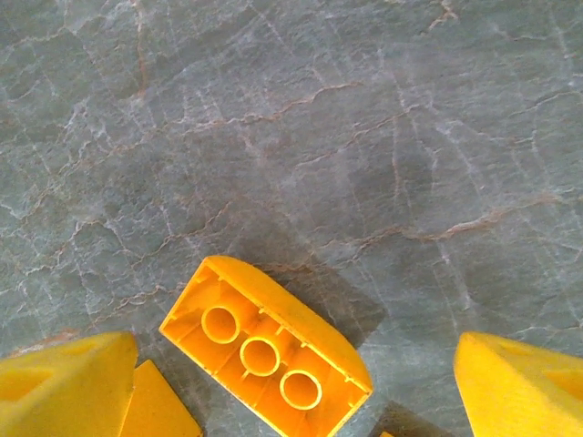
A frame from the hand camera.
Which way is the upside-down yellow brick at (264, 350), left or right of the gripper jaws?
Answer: left
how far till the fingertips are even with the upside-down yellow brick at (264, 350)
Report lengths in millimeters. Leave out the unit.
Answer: 16
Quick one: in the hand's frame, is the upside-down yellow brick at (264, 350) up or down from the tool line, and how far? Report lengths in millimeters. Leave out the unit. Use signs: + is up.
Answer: -17
